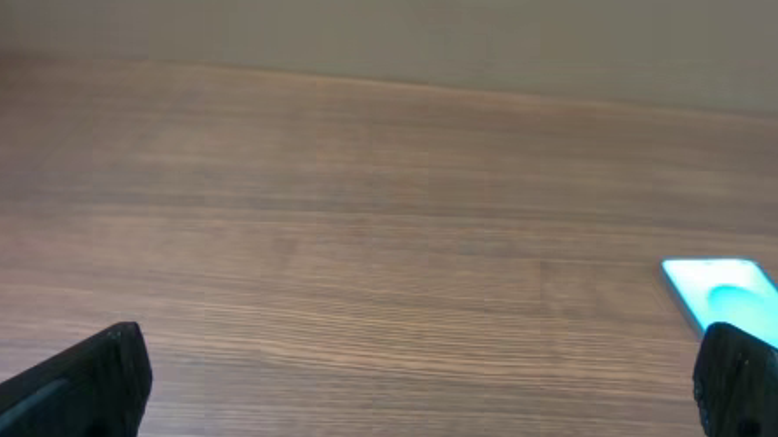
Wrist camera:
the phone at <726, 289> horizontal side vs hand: right
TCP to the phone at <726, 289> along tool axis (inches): 8.6
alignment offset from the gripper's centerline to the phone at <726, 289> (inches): right 7.6 / down 6.6
